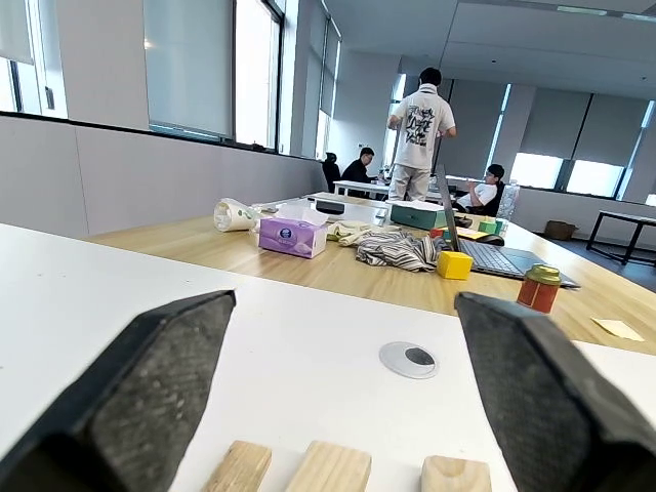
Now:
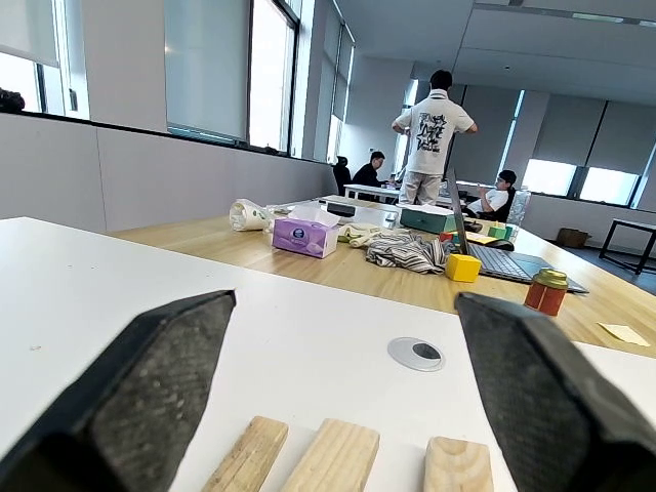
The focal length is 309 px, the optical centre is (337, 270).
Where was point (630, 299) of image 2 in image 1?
[622, 293]
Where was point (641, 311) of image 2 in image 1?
[633, 304]
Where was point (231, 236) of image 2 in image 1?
[215, 237]
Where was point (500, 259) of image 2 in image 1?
[491, 255]
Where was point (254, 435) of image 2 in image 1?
[233, 463]
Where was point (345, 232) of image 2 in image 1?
[335, 230]
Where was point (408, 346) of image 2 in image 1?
[400, 352]
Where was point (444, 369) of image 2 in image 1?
[438, 375]
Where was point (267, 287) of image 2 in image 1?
[252, 292]
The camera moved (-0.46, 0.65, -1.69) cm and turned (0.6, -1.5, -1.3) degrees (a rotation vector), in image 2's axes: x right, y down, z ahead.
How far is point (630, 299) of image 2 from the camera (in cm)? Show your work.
Match in image 1: (622, 293)
Lens distortion: small
With the camera's turn undone = (622, 293) rotated by (-0.6, 1.5, 1.3) degrees = (637, 304)
Shift in x = 637 − 630 = 7 px, too small to triangulate
Estimated depth ≈ 62.1 cm
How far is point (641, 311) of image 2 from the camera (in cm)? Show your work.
Match in image 1: (633, 304)
Lens distortion: small
With the camera's turn undone = (633, 304) rotated by (-0.6, 1.5, 1.3) degrees = (648, 315)
Shift in x = 648 − 641 = 7 px, too small to triangulate
Estimated depth ≈ 56.5 cm
